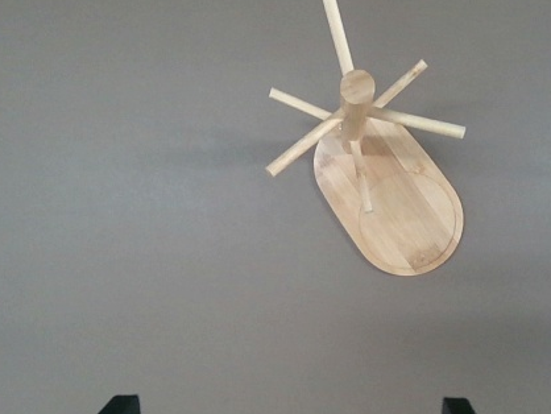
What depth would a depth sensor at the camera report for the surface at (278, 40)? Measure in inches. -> Roughly 25.8 inches
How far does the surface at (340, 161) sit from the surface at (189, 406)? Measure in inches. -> Roughly 14.5 inches
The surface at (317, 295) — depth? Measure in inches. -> Roughly 25.3 inches
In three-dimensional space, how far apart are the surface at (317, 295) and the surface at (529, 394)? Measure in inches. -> Roughly 11.7 inches
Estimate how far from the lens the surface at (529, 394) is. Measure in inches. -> Roughly 23.9 inches
